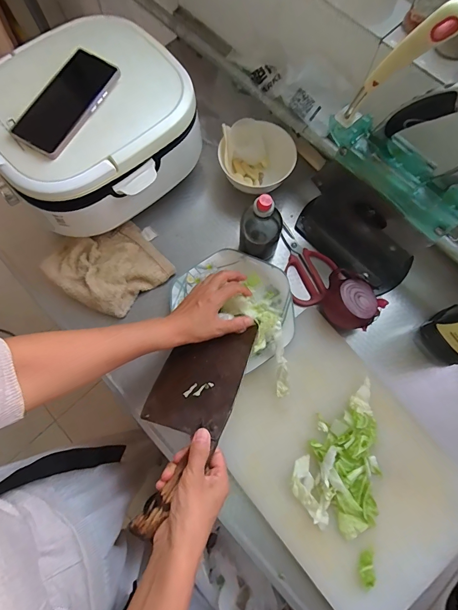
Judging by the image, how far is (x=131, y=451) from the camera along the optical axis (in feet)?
2.681

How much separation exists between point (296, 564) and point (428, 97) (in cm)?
61.9

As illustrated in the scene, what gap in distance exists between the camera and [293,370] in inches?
21.99

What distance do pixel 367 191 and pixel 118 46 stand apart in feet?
1.498

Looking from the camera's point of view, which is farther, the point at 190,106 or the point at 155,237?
the point at 155,237

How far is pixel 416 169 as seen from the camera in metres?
0.441

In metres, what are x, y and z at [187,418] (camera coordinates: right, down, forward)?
(-0.053, 0.145, 0.439)

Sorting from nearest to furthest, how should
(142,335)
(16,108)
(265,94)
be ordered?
(142,335) < (16,108) < (265,94)

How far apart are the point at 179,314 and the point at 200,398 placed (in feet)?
0.396

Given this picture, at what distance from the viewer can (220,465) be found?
0.408m

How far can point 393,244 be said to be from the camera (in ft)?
2.010

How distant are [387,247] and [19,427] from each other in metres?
1.358

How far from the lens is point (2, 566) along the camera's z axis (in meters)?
0.235

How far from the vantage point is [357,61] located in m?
0.495

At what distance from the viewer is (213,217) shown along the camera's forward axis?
0.701 metres

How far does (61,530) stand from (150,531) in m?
0.114

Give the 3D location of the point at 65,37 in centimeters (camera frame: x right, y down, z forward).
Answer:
(-25.4, -41.6, 53.6)

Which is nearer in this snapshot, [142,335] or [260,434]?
[142,335]

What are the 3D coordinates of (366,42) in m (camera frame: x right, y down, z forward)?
(0.190, -0.363, 0.477)

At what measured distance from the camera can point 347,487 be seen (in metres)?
0.500

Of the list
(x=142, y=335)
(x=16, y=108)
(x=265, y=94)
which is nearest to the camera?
(x=142, y=335)

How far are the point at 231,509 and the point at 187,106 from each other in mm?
613
